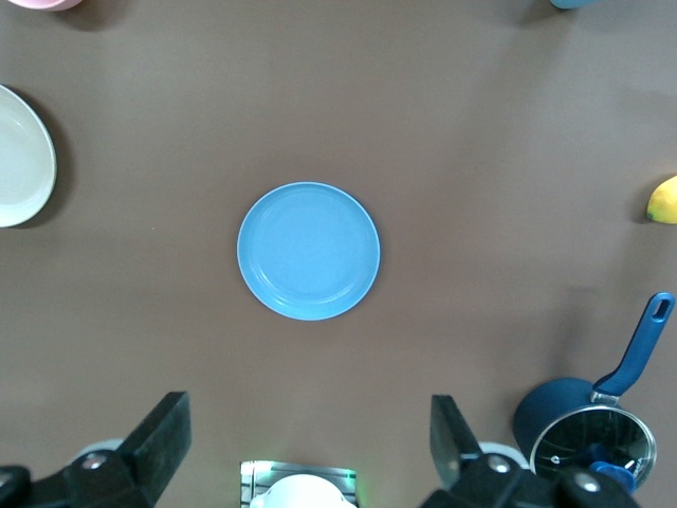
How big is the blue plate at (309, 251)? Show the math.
Actual span ≈ 20.1 cm
Edge pixels: (237, 251), (379, 251)
Span in pixels = 379 - 237 = 142 px
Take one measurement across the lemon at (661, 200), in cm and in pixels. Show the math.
Actual span ≈ 5.2 cm
Edge pixels: (661, 183), (661, 222)
Span in pixels = 222 - 183 = 39 px
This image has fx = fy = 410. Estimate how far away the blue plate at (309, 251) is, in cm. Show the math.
Distance = focal length * actual span / span in pixels = 410 * 20.1 / 142 = 58.0 cm
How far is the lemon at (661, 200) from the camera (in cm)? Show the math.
Distance = focal length * actual span / span in pixels = 410 * 5.2 / 39 = 54.7 cm
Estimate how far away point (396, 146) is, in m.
0.554
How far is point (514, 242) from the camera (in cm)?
58.0
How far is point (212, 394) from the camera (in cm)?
65.6
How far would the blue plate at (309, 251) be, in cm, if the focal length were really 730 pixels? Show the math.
Distance = focal length * actual span / span in pixels = 730 * 20.1 / 142 = 103.3 cm
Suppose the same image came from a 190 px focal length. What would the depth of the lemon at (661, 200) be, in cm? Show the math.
Distance = focal length * actual span / span in pixels = 190 * 5.2 / 39 = 25.3 cm
